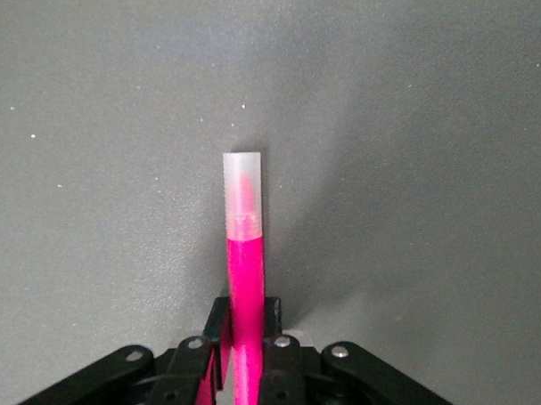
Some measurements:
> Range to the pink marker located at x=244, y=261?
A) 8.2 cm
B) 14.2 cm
B
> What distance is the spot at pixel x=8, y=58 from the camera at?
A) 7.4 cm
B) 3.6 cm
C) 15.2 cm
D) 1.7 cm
C
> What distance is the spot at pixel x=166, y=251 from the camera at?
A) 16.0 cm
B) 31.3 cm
A
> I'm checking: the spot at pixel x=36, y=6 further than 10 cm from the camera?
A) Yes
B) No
A
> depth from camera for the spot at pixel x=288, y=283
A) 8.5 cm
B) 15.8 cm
B
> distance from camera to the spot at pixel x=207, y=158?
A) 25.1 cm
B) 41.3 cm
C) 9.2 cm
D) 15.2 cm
D
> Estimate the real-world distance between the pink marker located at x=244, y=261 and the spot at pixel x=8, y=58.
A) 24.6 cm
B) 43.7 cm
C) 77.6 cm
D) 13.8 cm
D
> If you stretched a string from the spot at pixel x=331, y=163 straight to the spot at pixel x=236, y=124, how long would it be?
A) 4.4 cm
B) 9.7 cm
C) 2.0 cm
A
